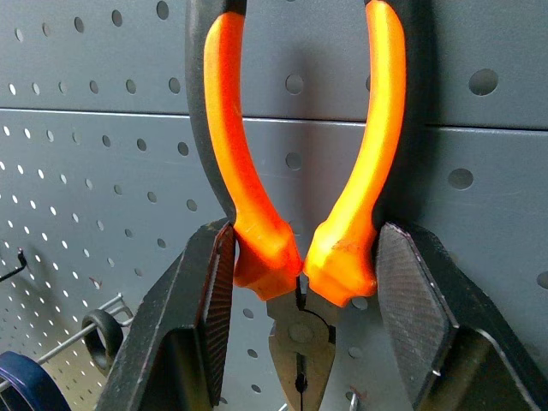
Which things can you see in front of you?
I can see pliers, a perforated grey panel, metal hooks, a black ring, a dark blue round object and two black gripper jaws.

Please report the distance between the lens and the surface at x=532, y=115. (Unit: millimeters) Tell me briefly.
The camera is 77 millimeters from the surface at x=532, y=115.

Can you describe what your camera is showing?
A hand tool hangs head-down between two black gripper jaws in front of a metal pegboard, with a few other items hanging at the lower left.

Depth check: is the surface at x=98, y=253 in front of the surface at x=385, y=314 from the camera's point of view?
no

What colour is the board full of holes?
Grey.

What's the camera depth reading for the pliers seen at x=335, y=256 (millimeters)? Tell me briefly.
84 millimeters from the camera.

